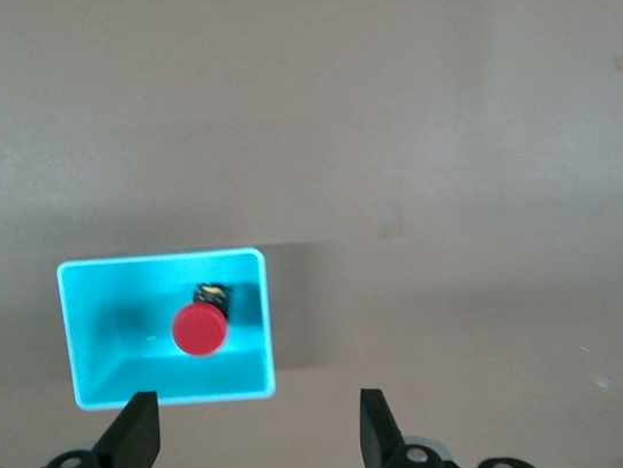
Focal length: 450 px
L/R offset to the blue box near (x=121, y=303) from the tips? (Unit: centimeters) Answer: left by 13.2 cm
tcp to the blue box along the approach axis, how far
(Unit: centimeters) Answer: 21.5 cm
whats the distance gripper tips -> the red button
(Unit: centimeters) Answer: 15.1 cm
